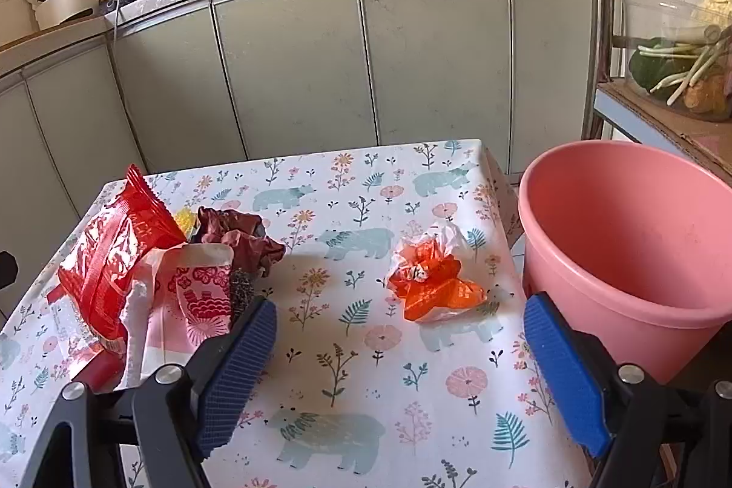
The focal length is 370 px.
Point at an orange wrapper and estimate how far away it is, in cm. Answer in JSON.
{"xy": [424, 278], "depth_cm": 21.9}
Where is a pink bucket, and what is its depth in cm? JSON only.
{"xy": [642, 247], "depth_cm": 34.8}
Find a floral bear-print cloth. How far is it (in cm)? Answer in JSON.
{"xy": [393, 450], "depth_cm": 15.9}
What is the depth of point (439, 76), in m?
0.97
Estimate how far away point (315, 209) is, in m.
0.35
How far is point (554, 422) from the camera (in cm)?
15.2
